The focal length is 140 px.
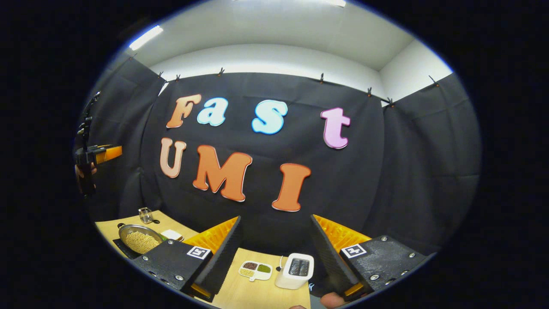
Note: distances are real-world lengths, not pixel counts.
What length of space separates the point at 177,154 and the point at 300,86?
0.87 meters

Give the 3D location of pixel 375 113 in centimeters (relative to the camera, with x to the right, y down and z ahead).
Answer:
(58.4, -29.4, 59.9)

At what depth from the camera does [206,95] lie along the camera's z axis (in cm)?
70.7

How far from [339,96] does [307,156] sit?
43.4 centimetres

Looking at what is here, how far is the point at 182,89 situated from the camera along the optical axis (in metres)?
0.75

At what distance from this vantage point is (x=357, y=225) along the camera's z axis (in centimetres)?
57.5

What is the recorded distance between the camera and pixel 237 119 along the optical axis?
2.209 ft

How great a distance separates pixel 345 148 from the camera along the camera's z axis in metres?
0.62

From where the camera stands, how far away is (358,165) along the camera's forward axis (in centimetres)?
60.3

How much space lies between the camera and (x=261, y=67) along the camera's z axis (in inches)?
29.83

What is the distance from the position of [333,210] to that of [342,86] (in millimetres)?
796

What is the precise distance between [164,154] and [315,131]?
3.252 feet

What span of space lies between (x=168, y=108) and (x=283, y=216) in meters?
1.17

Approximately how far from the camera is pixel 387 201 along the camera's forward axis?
50.4 cm

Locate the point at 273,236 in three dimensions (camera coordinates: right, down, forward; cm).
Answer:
(-1.0, 48.9, 63.8)

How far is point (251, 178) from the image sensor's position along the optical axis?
0.65m

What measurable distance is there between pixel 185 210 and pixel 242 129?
0.72 metres

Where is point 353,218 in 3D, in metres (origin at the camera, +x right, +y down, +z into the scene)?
(0.424, 0.371, 0.584)

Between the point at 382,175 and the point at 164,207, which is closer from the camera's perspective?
the point at 382,175
